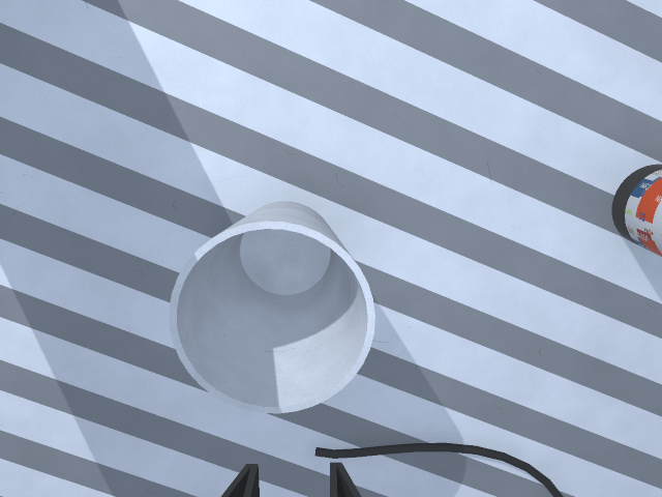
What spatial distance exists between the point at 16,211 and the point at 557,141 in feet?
0.991

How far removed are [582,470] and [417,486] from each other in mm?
107

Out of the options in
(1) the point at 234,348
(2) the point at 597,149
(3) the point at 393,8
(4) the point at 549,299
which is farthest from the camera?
(4) the point at 549,299

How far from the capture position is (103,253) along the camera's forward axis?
1.097 ft

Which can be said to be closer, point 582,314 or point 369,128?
point 369,128

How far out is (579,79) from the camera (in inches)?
12.45

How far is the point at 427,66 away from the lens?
1.025 ft

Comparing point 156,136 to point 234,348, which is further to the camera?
point 156,136

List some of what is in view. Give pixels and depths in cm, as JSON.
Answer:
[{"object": "cup", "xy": [273, 312], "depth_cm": 31.9}]

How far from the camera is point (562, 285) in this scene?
0.347 m

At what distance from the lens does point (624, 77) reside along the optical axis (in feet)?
1.039

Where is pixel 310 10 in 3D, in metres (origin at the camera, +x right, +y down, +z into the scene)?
(-0.010, -0.123, 0.304)

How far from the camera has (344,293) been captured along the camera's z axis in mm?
284

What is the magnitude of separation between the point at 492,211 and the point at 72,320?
0.824ft

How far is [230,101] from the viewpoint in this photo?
31.5cm

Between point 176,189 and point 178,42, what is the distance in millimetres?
77

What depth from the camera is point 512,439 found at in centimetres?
37.3

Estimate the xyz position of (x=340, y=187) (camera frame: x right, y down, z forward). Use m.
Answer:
(0.005, -0.034, 0.328)
